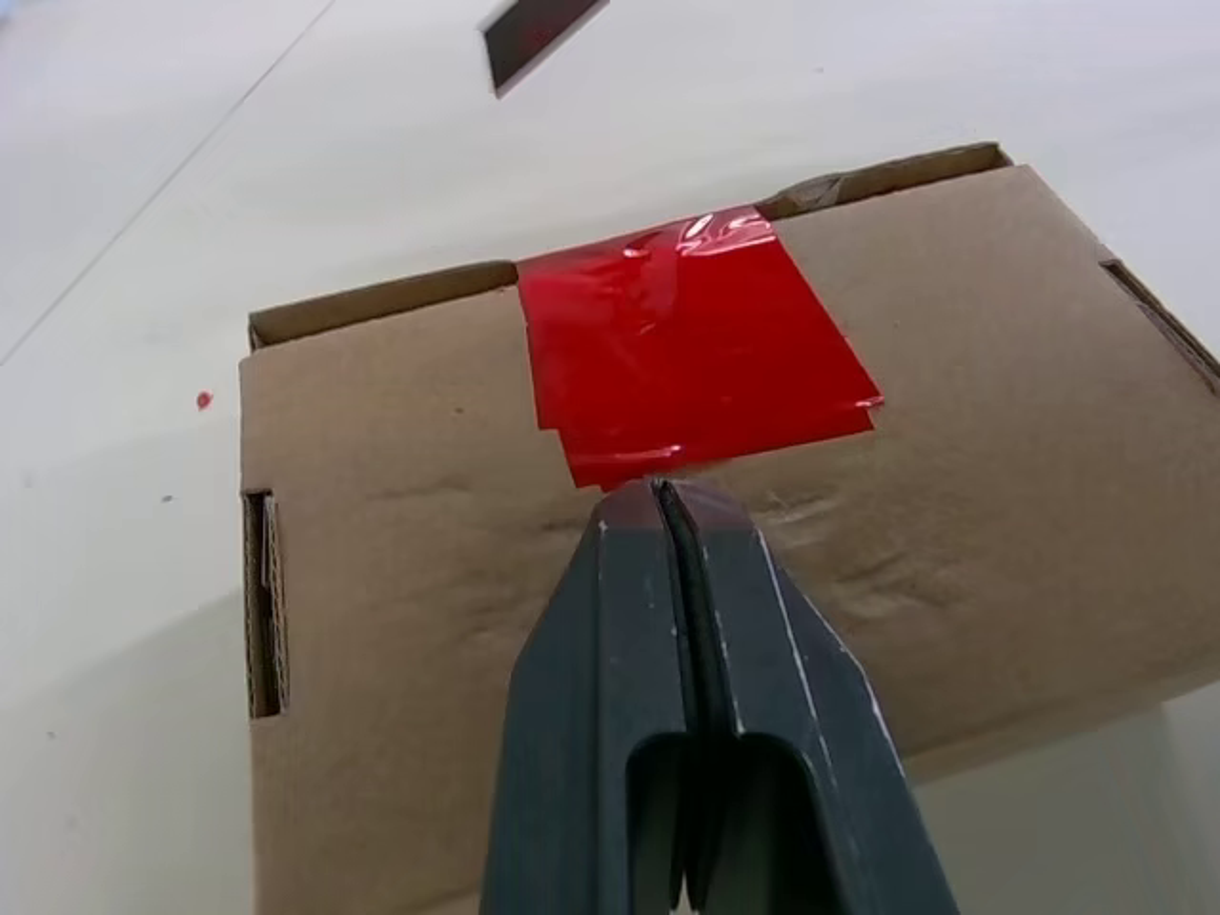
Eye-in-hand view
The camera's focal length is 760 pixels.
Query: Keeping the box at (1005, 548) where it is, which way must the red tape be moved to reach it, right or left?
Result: right
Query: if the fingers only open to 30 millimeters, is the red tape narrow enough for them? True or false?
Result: false
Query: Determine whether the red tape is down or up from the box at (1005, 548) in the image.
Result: up
